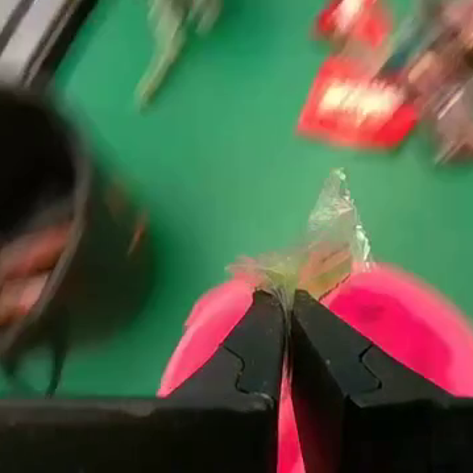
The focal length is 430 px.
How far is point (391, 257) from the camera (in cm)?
30.4
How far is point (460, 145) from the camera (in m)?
0.307
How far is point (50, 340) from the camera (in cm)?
23.1
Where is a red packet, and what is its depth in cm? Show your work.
Location: (360, 115)
Edges: (312, 90), (409, 129)
Apparent span = √((409 - 312)² + (129 - 90)²) = 105 px
True span ≈ 8.5 cm
Depth = focal length · true span / apparent span = 430 · 8.5 / 105 = 34.8 cm
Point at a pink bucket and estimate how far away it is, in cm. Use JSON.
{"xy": [389, 306], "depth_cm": 19.8}
